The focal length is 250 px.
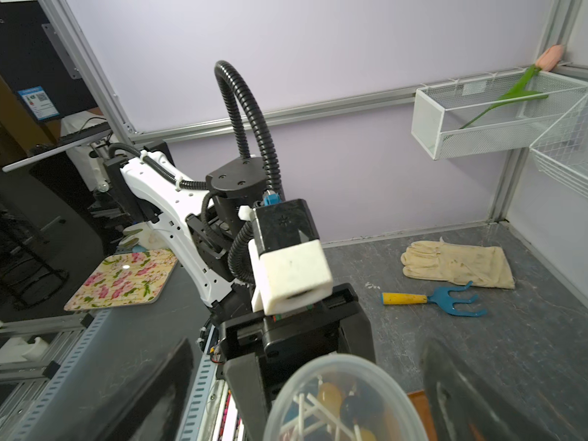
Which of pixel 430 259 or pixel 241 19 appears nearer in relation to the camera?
pixel 241 19

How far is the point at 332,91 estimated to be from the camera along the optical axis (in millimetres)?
584

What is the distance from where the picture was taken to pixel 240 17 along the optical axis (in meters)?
0.514

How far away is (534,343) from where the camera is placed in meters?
0.468

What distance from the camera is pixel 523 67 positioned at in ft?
1.763

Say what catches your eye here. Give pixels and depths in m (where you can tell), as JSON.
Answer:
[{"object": "lid", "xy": [346, 397]}, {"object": "blue hand rake", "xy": [442, 300], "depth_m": 0.563}]

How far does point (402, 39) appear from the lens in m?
0.524

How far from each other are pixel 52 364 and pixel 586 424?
3.515ft

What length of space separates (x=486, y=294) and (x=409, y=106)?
45.5 cm

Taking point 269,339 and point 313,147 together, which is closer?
point 269,339

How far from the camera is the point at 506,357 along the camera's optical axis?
0.460m

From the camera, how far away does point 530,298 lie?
0.533 meters

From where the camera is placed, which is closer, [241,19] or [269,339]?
[269,339]

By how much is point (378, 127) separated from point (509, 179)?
0.419 metres

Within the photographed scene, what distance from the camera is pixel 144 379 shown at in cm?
7.4

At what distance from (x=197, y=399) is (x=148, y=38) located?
2.351 ft

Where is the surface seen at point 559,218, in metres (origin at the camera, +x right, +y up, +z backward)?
(0.637, 0.004, -0.565)

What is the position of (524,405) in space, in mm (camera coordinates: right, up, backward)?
(387, -289, -404)
